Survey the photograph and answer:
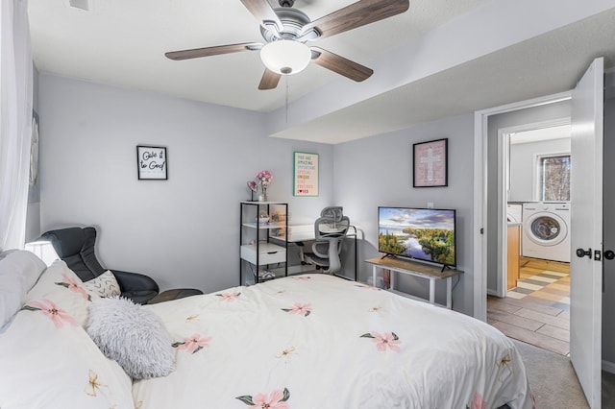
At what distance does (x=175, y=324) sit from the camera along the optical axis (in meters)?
1.64

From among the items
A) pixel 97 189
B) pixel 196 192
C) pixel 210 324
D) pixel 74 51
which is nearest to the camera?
pixel 210 324

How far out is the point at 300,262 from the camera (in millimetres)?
4293

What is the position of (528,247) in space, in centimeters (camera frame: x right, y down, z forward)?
(415, 81, 573)

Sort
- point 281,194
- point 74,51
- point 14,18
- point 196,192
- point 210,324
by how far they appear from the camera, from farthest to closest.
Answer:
point 281,194 → point 196,192 → point 74,51 → point 210,324 → point 14,18

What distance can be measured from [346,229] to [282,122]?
1545mm

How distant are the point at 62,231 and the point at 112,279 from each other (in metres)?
0.61

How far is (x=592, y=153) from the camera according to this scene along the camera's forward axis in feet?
5.73

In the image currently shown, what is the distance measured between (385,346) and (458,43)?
5.91 feet

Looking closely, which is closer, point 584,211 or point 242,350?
point 242,350

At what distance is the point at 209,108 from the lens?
140 inches

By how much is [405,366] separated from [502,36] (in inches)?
70.2

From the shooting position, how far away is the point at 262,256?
347 cm

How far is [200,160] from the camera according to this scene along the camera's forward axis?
352cm

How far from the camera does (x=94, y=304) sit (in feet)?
4.33

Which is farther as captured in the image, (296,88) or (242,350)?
(296,88)

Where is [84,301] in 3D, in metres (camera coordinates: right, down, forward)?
(-1.00, 0.44, 1.36)

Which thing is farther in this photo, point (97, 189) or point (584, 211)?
point (97, 189)

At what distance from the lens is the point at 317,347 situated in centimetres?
137

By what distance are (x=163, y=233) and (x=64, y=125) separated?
4.42 ft

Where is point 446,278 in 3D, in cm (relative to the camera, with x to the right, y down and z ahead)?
(143, 77, 313)

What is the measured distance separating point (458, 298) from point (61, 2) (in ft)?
12.9

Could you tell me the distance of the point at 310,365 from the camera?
124cm
